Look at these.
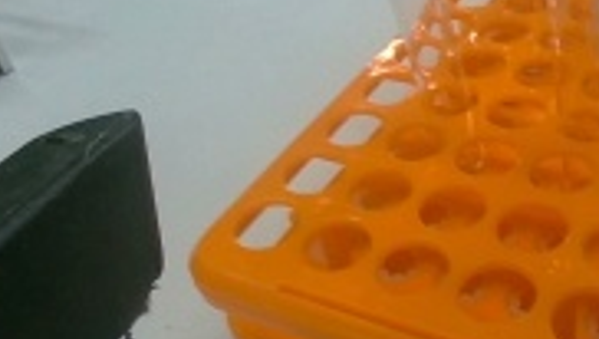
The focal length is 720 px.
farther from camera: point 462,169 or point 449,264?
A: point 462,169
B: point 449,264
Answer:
A
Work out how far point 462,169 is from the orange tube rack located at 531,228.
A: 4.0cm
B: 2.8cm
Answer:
B
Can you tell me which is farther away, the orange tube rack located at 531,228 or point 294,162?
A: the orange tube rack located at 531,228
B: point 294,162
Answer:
B
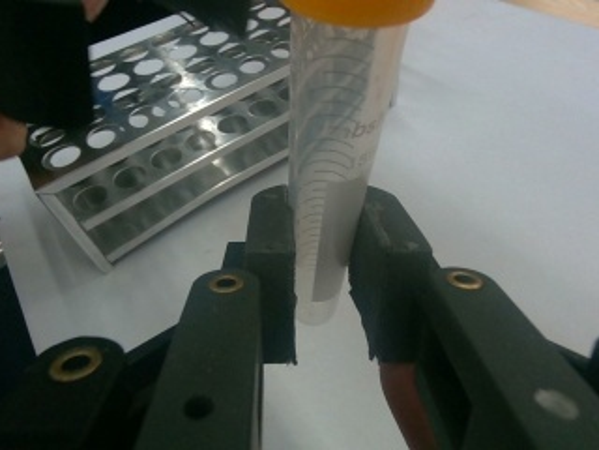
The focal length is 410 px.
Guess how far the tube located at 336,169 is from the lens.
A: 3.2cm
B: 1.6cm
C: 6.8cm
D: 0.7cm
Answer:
C
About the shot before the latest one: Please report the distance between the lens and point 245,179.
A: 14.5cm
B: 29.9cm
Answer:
B
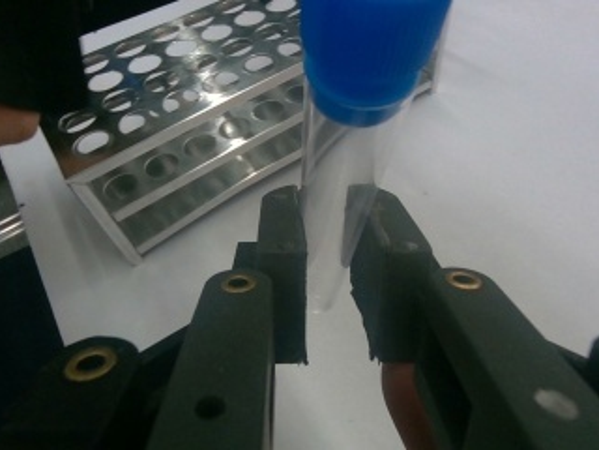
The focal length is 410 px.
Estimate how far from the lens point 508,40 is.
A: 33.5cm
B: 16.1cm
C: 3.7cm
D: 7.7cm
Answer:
A
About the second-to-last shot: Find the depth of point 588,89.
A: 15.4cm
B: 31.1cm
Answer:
B
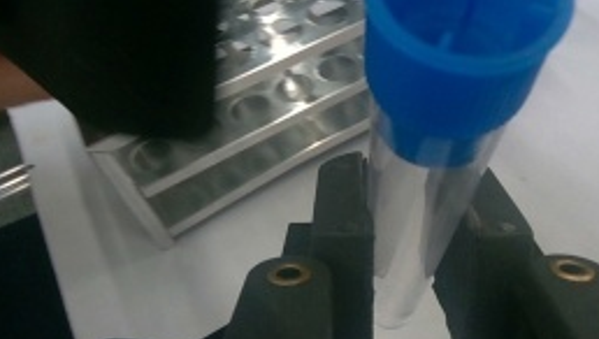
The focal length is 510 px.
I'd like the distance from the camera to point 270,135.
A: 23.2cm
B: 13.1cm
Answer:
A
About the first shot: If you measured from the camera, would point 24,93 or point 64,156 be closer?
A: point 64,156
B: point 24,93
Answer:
A
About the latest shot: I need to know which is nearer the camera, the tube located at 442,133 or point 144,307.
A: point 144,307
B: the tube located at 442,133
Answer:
B
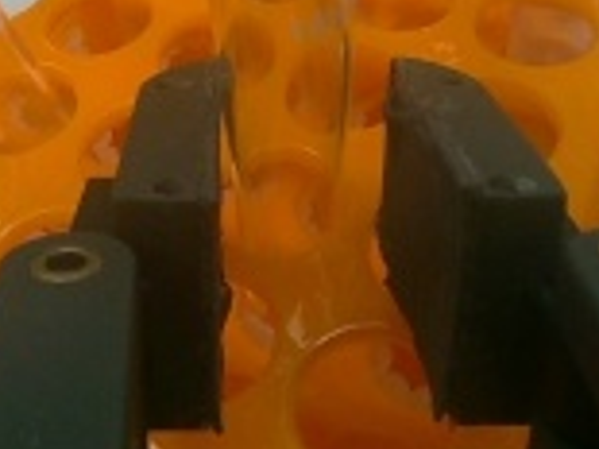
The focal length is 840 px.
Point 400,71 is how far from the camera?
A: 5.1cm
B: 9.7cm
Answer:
B
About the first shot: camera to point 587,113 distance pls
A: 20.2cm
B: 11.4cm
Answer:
A
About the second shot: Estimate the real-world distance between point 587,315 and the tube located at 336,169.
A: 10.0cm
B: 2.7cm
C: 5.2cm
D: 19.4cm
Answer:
D
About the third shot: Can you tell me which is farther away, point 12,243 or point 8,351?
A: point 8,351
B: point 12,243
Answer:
B
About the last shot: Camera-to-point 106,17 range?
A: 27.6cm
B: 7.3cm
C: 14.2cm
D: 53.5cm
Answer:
C
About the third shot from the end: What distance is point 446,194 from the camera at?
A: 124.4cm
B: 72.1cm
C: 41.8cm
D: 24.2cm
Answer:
D
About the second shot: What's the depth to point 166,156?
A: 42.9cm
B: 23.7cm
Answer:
B
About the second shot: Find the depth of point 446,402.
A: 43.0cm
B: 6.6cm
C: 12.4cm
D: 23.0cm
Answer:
B
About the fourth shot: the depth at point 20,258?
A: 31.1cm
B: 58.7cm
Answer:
A
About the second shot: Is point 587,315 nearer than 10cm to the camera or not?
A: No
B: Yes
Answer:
A
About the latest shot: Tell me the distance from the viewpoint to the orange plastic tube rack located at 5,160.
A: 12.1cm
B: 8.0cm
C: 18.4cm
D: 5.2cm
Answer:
A
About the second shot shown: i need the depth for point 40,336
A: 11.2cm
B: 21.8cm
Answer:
B
